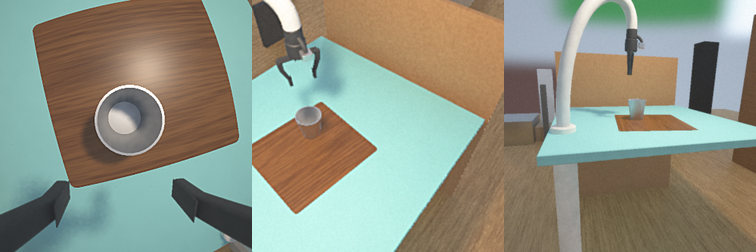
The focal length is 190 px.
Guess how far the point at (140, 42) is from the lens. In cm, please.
Approx. 32.3 centimetres.
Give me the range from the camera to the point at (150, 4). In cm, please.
Approx. 31.8 centimetres.
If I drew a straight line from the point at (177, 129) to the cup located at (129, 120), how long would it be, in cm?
Approx. 8.9 centimetres.
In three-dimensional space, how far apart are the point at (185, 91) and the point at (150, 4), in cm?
Approx. 18.3 centimetres.
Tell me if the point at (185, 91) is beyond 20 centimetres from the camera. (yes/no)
Yes.
